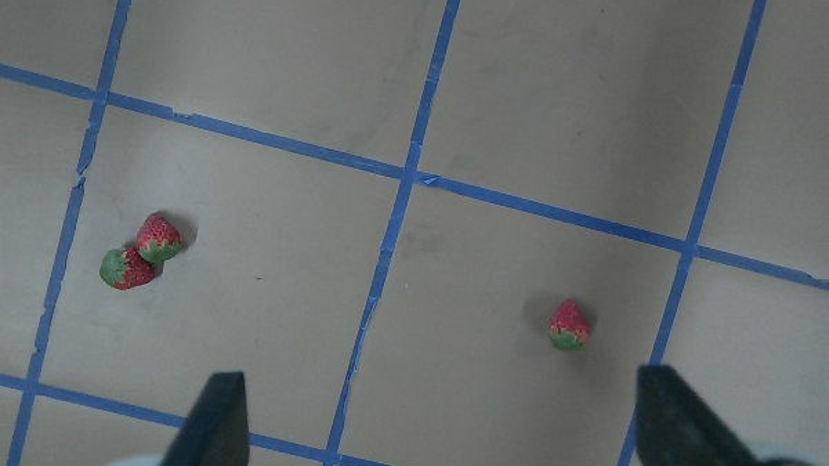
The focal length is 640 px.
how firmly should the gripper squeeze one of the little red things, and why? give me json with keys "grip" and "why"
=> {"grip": "light and gentle", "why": "it looks like soft fruit that could bruise or get crushed"}
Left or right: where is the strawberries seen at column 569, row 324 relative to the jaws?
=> right
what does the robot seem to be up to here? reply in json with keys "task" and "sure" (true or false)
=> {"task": "probably getting ready to pick up or move strawberries", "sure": false}
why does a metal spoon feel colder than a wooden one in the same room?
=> metal conducts heat away from your hand faster than wood does.
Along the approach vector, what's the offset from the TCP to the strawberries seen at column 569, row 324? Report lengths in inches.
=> 12.9 inches
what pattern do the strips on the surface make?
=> a grid of blue lines
